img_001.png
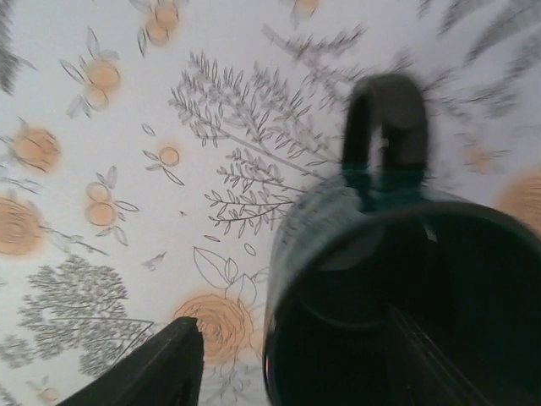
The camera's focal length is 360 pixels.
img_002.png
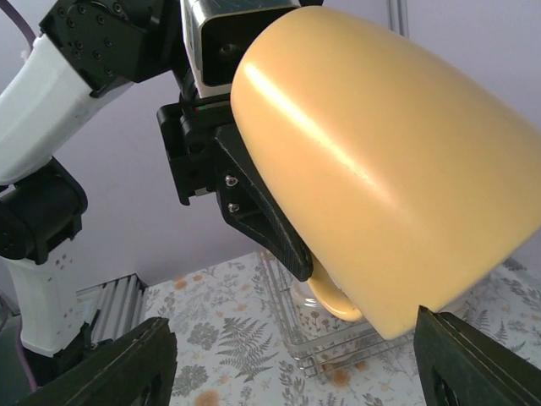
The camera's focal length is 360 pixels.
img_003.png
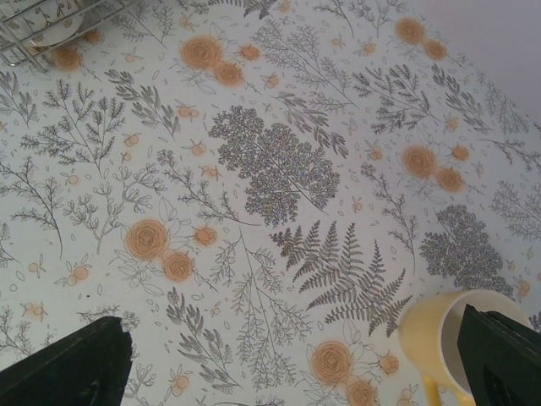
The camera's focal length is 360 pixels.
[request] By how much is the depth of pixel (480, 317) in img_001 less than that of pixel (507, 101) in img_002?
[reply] 42.2 centimeters
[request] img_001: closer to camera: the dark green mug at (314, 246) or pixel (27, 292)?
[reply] the dark green mug at (314, 246)
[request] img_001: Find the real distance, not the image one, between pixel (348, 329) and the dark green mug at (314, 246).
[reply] about 9.0 centimeters
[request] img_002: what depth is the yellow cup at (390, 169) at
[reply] about 8.9 centimeters
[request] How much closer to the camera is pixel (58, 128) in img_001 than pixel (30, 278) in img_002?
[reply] 28.8 centimeters
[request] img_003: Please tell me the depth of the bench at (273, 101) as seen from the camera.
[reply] about 41.3 centimeters
